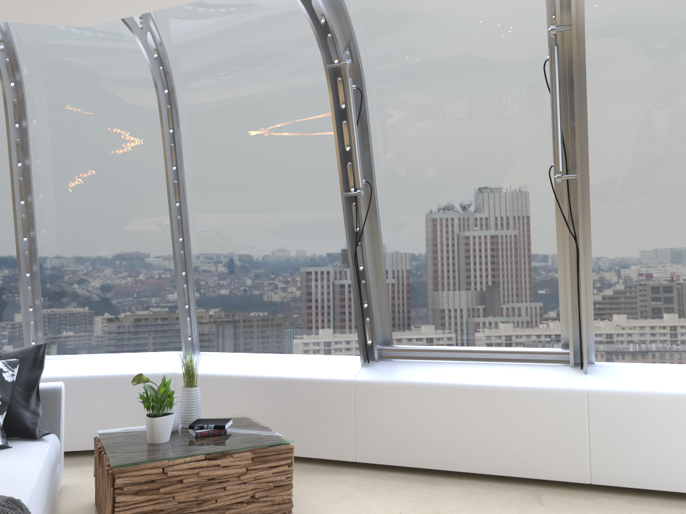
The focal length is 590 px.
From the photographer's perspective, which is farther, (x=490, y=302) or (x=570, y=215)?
(x=490, y=302)

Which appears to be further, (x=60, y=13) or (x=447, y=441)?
(x=447, y=441)

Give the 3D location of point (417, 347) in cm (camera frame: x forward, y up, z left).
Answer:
(443, -67, -56)

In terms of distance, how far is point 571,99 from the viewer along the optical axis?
149 inches

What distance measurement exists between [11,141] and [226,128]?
1.58 m

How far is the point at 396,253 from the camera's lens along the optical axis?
14.7 feet

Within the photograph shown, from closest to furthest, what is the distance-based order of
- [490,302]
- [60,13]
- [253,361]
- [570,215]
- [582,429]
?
1. [60,13]
2. [582,429]
3. [570,215]
4. [490,302]
5. [253,361]

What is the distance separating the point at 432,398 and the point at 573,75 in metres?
2.23

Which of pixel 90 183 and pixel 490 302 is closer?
pixel 490 302

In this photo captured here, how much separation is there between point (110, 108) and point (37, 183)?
847mm

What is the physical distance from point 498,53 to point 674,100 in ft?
3.63

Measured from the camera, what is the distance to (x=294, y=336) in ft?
16.2

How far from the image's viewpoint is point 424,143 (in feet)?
13.8

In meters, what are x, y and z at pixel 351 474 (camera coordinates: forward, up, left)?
(4.10, -1.50, -0.06)

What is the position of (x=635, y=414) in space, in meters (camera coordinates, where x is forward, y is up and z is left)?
(3.58, -0.95, -1.76)

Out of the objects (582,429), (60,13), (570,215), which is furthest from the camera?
(570,215)

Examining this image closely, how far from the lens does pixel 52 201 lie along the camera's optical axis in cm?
483

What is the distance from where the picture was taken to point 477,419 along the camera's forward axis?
3.92 m

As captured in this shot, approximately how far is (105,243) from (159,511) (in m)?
2.66

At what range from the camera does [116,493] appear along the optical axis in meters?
2.92

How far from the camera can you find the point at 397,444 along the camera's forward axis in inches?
161

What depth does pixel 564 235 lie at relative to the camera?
3.99m

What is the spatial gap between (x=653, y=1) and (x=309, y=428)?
355cm
